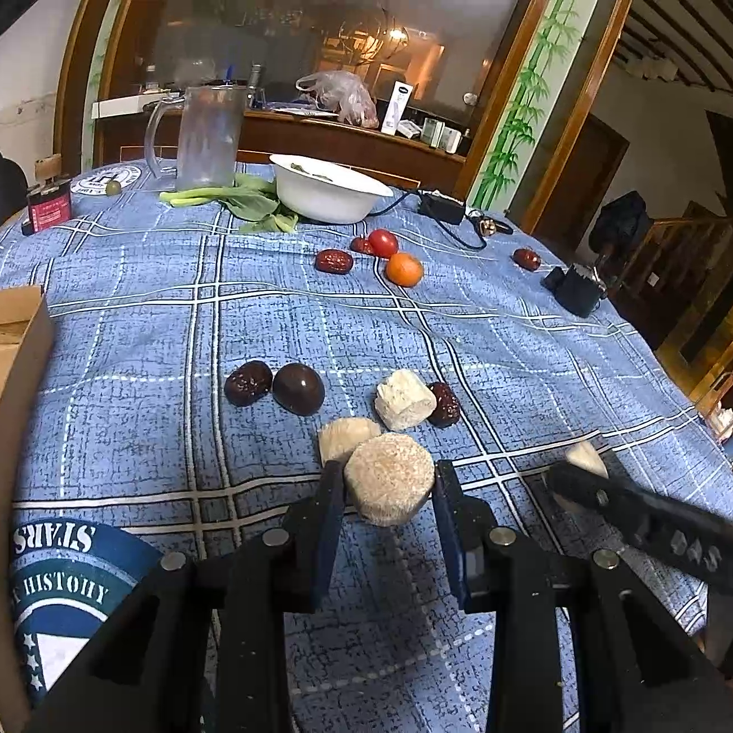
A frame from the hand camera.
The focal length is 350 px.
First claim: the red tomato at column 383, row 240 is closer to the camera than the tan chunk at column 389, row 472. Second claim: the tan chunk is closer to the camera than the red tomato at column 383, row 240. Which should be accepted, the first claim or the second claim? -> the second claim
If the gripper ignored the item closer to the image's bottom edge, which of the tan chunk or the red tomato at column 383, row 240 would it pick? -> the red tomato
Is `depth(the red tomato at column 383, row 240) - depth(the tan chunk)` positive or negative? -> positive
